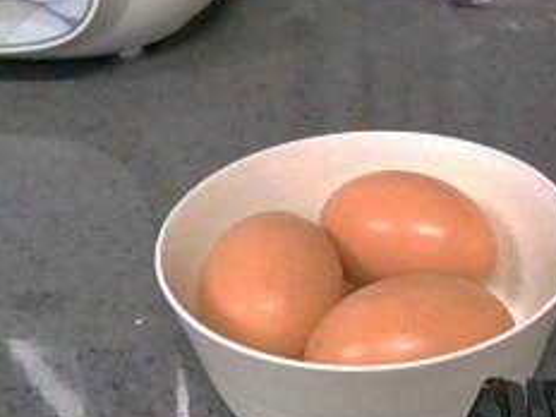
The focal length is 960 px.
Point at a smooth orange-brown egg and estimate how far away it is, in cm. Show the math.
Location: (389, 221)
Edge pixels: (324, 228), (490, 225)
Apparent span = √((490 - 324)² + (228 - 225)²) = 166 px
True span ≈ 5.0 cm
Distance from the camera = focal length × true span / apparent span = 960 × 5.0 / 166 = 28.9 cm
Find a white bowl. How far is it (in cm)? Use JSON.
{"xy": [389, 413], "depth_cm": 22.9}
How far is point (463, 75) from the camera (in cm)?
47.1
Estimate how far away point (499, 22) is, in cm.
53.1
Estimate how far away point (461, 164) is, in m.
0.307
